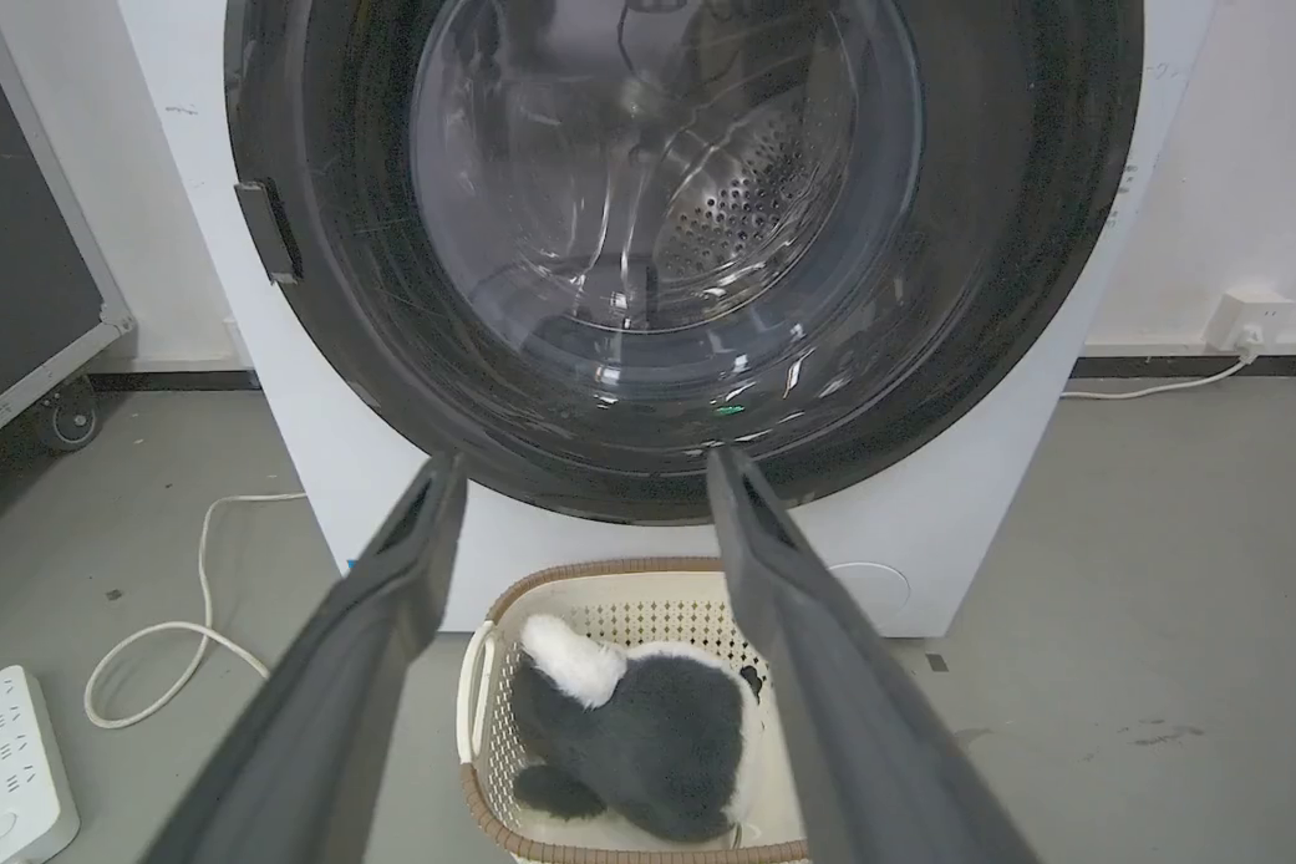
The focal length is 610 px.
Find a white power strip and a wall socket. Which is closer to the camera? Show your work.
White power strip: pixel (6, 811), depth: about 51.5 cm
Wall socket: pixel (1251, 306), depth: about 89.4 cm
Depths: 51.5 < 89.4
Answer: white power strip
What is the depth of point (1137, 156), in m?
0.339
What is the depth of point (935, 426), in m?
0.398
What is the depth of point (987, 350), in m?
0.364
